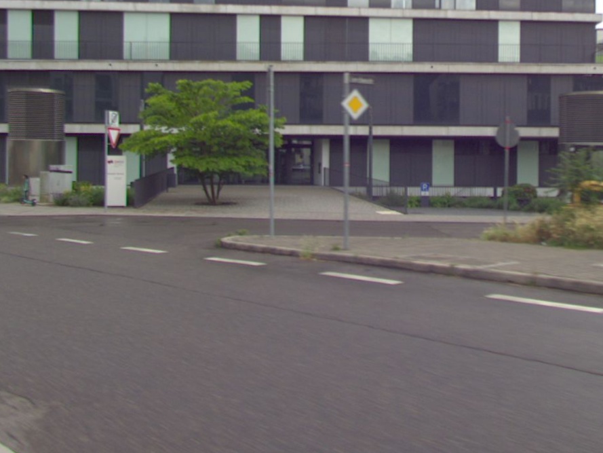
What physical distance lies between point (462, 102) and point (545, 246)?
2590cm

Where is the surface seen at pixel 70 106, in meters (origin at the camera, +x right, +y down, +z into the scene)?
(-13.51, -7.02, 41.85)

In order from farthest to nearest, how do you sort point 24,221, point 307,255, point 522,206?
point 522,206 > point 24,221 > point 307,255

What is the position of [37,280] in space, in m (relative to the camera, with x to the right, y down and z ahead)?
(-4.04, 0.77, 11.32)

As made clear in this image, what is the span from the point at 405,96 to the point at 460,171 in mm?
6048

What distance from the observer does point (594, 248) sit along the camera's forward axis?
13167mm

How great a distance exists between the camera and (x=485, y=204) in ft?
113

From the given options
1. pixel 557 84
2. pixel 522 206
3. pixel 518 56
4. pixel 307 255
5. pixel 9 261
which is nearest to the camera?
pixel 307 255

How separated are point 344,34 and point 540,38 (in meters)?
12.3

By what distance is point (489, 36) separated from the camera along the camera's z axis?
40.5m

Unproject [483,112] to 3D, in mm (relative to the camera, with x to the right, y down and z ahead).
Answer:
(10763, -6478, 38495)

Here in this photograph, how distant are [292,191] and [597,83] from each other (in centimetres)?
1937

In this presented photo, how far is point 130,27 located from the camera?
41799mm

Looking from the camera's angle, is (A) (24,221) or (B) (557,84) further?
(B) (557,84)

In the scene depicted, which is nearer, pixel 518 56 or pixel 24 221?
pixel 24 221

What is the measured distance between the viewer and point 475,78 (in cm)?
3837

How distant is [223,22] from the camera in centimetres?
4144

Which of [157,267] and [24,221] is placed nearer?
[157,267]

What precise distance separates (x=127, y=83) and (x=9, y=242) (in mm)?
23915

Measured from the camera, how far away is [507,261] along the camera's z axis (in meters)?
11.6

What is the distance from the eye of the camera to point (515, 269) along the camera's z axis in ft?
33.9

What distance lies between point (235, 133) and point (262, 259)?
49.9 ft

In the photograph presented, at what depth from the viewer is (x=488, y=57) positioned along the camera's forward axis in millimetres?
40511
